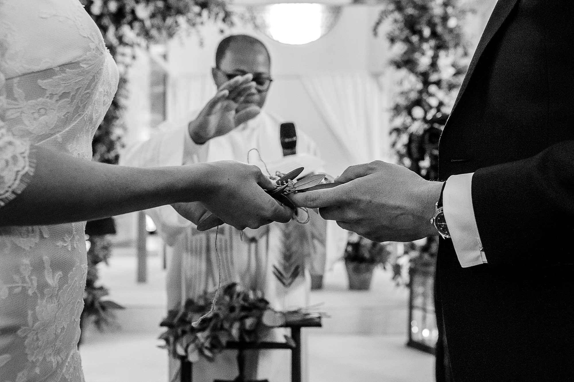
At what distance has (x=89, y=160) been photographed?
1074mm

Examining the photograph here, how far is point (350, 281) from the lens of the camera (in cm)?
601

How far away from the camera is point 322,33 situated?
551 centimetres

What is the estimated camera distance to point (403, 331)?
17.1 ft

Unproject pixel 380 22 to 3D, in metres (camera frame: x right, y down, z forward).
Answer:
(0.79, -1.41, 4.54)

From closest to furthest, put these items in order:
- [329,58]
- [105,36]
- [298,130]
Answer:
[298,130], [105,36], [329,58]

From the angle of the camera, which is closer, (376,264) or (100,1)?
(100,1)

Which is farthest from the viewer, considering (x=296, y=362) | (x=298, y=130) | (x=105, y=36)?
(x=105, y=36)

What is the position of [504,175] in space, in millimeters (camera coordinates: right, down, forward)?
(384, -27, 953)

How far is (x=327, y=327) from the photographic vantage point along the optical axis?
16.9 ft

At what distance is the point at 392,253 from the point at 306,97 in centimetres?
385

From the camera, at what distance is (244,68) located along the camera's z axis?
2.40 m

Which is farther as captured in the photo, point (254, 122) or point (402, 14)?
point (402, 14)

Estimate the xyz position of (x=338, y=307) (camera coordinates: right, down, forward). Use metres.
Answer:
(0.49, 1.10, 5.12)

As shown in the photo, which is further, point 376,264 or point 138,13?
point 376,264

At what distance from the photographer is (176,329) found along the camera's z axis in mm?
2287

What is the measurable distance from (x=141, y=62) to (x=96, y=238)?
3.94m

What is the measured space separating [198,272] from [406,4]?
2908 millimetres

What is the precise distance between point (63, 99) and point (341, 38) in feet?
26.4

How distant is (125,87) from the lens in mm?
4234

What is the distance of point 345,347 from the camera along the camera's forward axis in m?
4.69

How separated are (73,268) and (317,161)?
4.06 feet

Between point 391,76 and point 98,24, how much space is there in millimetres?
5417
